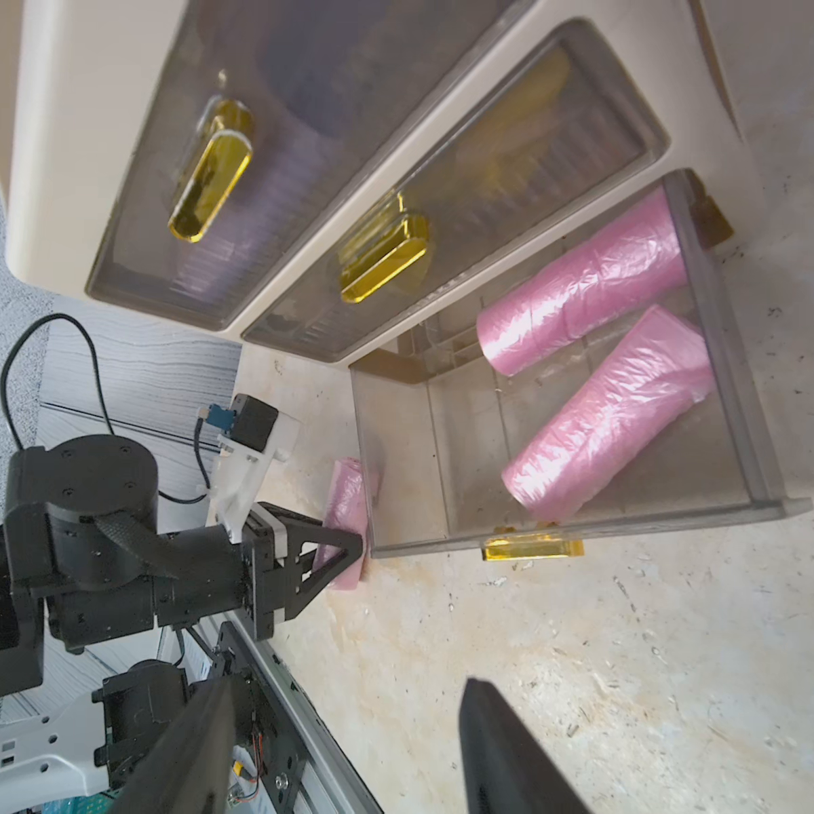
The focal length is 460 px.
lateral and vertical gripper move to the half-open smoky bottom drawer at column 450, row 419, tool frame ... 6.9 cm to the right, then 4.9 cm down
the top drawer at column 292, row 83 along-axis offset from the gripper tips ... 8.6 cm
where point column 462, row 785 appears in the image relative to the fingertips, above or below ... below
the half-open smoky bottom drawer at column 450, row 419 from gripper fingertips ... 24.4 cm
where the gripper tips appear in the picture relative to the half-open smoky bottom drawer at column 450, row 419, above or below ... below
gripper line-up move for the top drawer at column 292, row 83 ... 1.7 cm to the left, then 11.1 cm up
